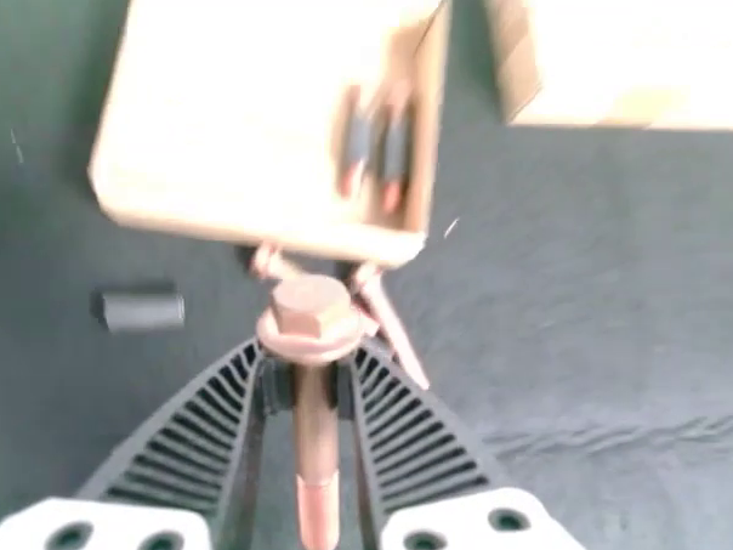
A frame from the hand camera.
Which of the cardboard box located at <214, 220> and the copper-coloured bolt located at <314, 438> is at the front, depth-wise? The copper-coloured bolt
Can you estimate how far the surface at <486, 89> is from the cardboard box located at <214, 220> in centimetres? 19.4 cm
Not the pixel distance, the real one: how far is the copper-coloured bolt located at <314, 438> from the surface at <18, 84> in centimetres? 26.9 cm
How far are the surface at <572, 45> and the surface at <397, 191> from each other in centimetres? 12.9 cm
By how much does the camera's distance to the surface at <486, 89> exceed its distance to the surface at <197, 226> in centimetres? 7.4 cm
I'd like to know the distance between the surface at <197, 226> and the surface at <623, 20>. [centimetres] 26.7 cm
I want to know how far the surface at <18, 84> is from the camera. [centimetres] 28.8 cm
